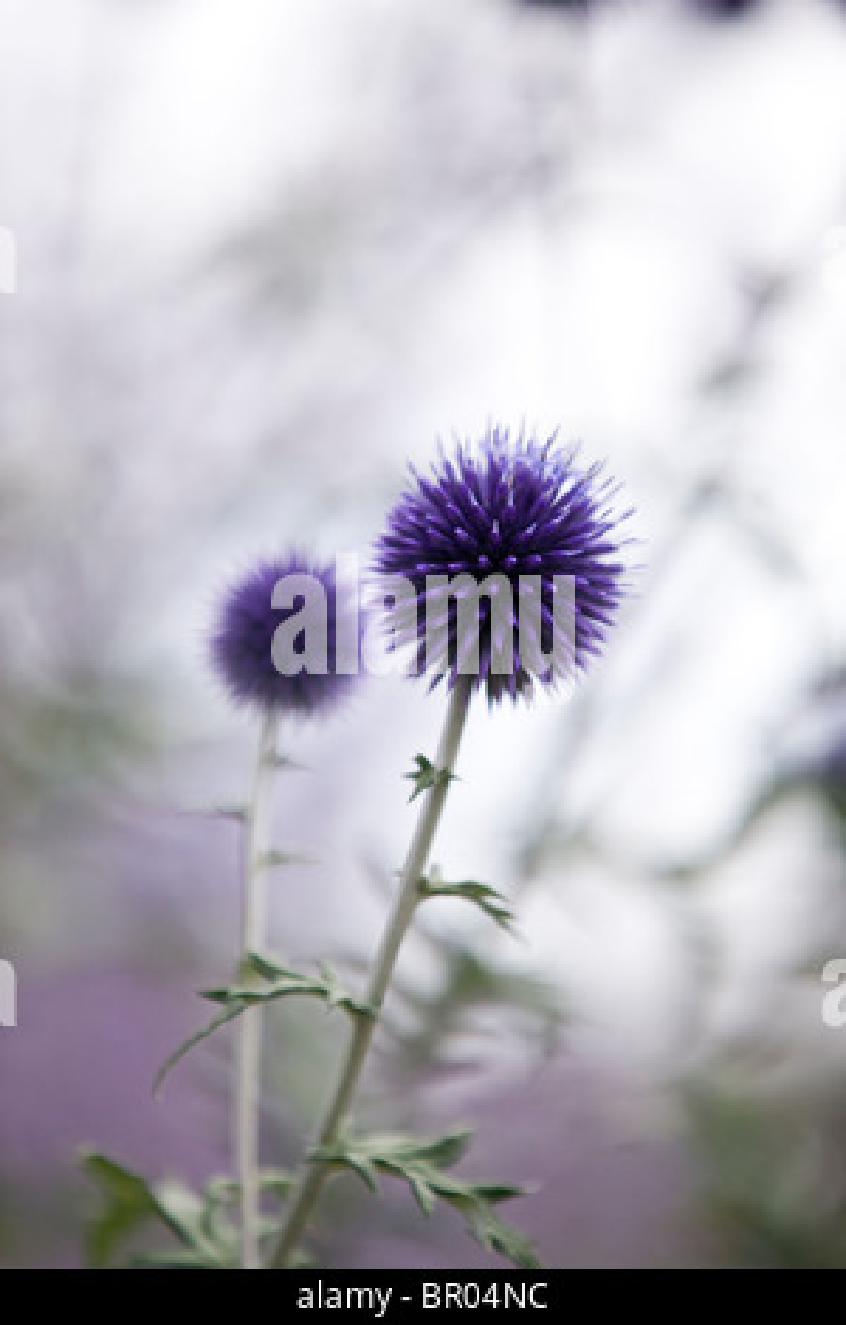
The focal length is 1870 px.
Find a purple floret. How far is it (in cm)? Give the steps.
Location: (509, 542)
Edge pixels: (463, 444), (562, 680)
Apparent span = sqrt((562 - 463)^2 + (680 - 444)^2) = 256 px
Actual span: about 4.3 cm
Distance from the camera = focal length * actual span / apparent span = 1870 * 4.3 / 256 = 31.4 cm
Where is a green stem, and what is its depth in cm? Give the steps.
Location: (379, 976)
Edge pixels: (289, 1264), (469, 678)
Apparent span = sqrt((469 - 289)^2 + (1264 - 678)^2) = 613 px
Actual span: about 9.4 cm
Distance from the camera = focal length * actual span / apparent span = 1870 * 9.4 / 613 = 28.7 cm
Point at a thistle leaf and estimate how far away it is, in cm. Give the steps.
Location: (435, 1185)
Edge pixels: (348, 1137), (537, 1258)
Apparent span = sqrt((537 - 348)^2 + (1258 - 1137)^2) = 224 px
Actual span: about 3.3 cm
Distance from the camera = focal length * actual span / apparent span = 1870 * 3.3 / 224 = 27.5 cm
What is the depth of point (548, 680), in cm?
30.4
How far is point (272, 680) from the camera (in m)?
0.358
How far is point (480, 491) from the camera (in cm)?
31.1
